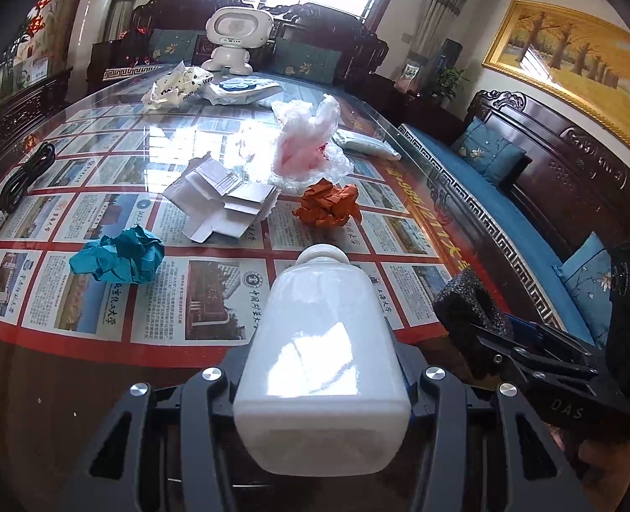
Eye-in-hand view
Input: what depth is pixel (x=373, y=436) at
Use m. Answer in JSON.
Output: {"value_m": 0.059}
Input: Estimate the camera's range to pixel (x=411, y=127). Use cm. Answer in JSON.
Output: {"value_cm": 140.2}
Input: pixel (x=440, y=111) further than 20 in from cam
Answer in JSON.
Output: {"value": true}
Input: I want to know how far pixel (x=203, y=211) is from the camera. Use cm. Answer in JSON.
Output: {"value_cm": 20.3}
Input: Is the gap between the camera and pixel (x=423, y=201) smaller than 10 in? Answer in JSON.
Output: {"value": false}
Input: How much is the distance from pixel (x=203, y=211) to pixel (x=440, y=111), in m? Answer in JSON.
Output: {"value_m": 1.765}
